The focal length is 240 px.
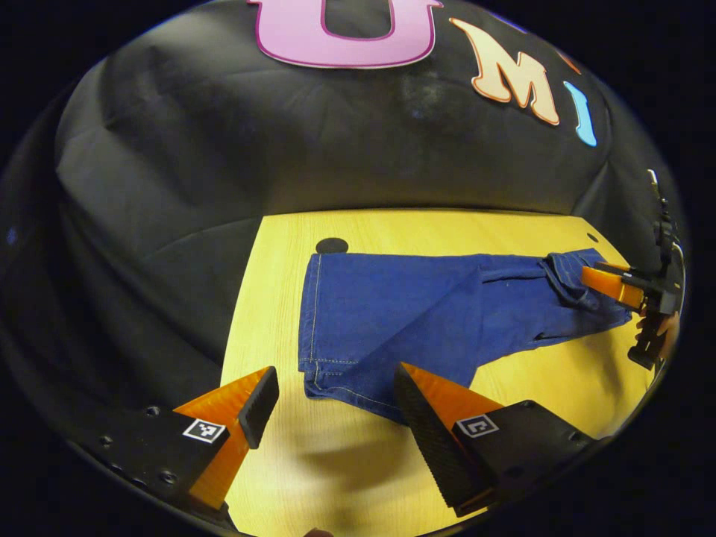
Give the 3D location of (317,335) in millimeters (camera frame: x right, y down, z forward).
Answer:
(-46, 89, 265)

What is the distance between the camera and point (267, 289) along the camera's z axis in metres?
0.323

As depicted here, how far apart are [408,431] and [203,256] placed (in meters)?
0.536

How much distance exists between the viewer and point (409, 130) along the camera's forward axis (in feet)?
1.145

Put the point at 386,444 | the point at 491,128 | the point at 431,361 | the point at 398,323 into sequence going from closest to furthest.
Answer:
the point at 386,444
the point at 431,361
the point at 398,323
the point at 491,128

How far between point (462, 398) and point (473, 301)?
0.241 meters

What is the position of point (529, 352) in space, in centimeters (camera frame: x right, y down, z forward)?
(23.6, 12.5, 24.2)

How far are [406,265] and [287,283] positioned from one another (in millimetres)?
183

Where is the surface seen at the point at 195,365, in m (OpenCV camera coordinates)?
(-0.425, 0.296, 0.475)

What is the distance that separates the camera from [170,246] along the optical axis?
0.408 meters

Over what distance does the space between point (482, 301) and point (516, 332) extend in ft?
0.241

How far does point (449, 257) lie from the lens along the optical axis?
1.266ft

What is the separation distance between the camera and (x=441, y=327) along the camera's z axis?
0.277 m

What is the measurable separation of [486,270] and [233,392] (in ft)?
1.253

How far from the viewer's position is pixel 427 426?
0.281 ft

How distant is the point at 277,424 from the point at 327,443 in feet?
0.173

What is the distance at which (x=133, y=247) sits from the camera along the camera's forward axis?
35.5 centimetres

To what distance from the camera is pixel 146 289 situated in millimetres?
410

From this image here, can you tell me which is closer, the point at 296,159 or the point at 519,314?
the point at 519,314

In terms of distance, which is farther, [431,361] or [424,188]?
[424,188]

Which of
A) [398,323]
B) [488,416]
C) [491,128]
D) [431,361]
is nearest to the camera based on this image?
[488,416]

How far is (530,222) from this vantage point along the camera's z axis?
0.541 meters
